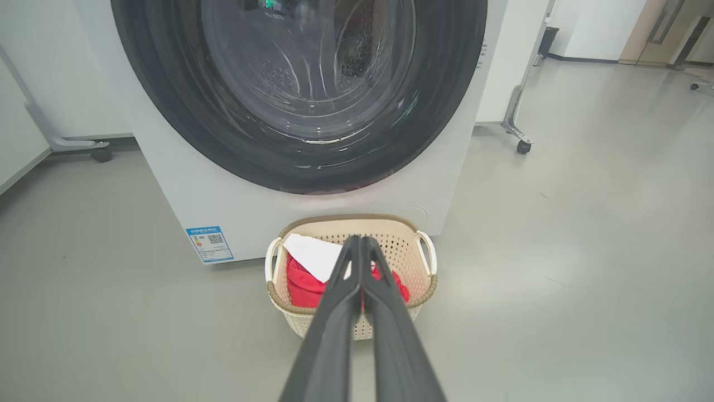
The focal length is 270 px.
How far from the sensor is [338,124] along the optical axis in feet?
1.559

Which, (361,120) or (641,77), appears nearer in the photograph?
(361,120)

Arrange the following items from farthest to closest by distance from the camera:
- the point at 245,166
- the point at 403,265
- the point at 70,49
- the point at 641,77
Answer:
the point at 641,77 → the point at 70,49 → the point at 403,265 → the point at 245,166

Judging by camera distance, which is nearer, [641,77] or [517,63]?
[517,63]

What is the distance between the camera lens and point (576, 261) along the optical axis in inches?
25.90

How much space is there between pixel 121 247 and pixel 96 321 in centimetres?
20.9

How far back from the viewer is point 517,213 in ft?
2.626

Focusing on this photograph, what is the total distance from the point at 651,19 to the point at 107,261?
429.5 cm

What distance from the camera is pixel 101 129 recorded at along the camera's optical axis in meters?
0.984

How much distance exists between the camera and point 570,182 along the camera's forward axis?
36.74 inches

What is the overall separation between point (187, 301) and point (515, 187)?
975mm

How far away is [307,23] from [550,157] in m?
1.093

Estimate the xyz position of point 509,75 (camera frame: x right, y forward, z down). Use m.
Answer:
(0.594, 1.047, -0.473)

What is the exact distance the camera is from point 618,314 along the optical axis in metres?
0.543

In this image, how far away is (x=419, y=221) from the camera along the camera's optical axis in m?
0.628

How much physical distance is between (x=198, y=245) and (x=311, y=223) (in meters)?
0.242

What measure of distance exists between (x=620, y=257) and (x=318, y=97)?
32.38 inches

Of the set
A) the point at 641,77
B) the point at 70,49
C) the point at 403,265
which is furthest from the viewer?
the point at 641,77

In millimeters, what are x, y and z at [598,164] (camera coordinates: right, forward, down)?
(943, 1037, -127)

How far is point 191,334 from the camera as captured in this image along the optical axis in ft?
1.645

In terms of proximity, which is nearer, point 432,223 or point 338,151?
point 338,151

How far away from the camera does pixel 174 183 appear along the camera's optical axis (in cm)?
46.6

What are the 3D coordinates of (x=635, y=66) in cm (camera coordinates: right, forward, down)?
(289.4, 266.5, -136.9)
